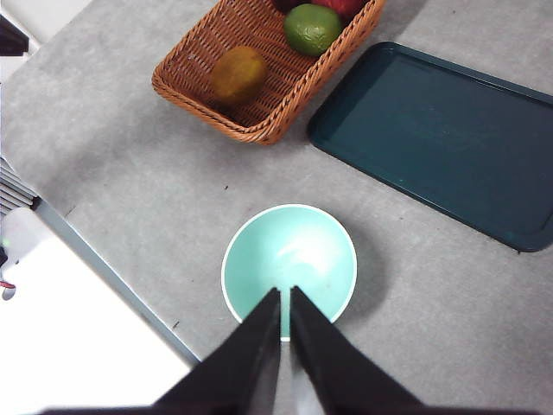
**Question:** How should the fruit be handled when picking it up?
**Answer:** Gently, with a light grip to avoid bruising.

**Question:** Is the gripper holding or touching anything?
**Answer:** The open gripper has its dark fingers over the near edge of the mint-green dish, but it doesn't clearly have a grip on anything.

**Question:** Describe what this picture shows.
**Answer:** A grey countertop seen from above holds a wicker basket of fruit, a dark tray and a round mint-green dish, with the gripper's dark fingers at the bottom.

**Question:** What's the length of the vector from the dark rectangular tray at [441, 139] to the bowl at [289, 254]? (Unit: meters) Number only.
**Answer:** 0.197

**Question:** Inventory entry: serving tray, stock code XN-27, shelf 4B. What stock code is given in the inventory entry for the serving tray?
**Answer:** The stock code is XN-27.

